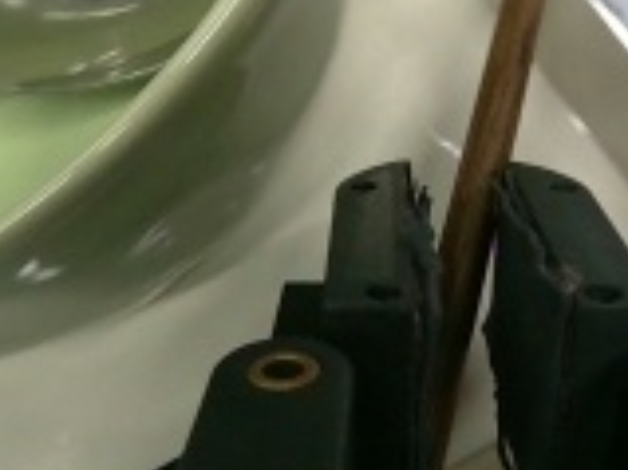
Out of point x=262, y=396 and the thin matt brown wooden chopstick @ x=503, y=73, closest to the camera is point x=262, y=396.
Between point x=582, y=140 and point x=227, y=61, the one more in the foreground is point x=227, y=61.
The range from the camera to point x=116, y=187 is 0.076 metres.
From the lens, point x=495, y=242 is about 0.094 metres away.
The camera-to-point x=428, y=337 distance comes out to 0.080 metres.
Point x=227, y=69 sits 0.076 metres from the camera.
